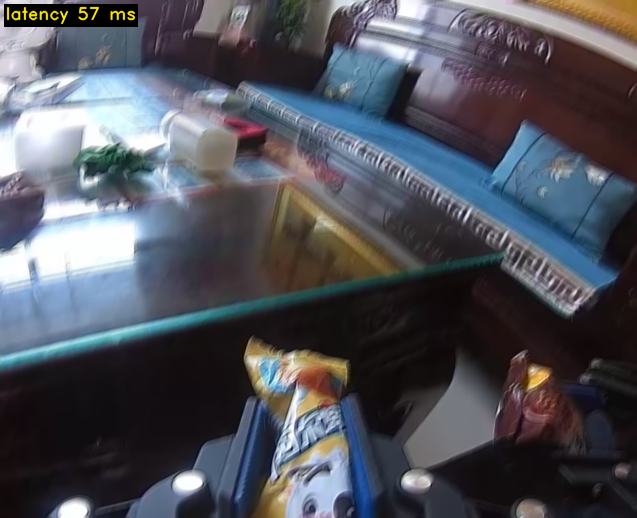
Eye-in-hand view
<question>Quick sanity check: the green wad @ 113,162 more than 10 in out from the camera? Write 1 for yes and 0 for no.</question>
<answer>1</answer>
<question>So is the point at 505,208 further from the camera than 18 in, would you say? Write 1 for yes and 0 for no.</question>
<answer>1</answer>
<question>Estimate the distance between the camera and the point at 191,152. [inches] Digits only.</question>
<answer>16.0</answer>
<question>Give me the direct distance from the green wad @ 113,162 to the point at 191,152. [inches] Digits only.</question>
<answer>3.7</answer>
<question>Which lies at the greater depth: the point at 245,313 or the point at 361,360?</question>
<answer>point at 361,360</answer>
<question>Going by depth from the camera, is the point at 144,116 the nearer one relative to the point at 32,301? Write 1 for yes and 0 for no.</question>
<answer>0</answer>
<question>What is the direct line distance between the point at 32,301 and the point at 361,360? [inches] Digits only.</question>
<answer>13.0</answer>
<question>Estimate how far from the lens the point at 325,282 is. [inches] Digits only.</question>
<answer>11.6</answer>
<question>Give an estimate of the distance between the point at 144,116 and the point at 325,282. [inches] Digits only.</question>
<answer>20.8</answer>
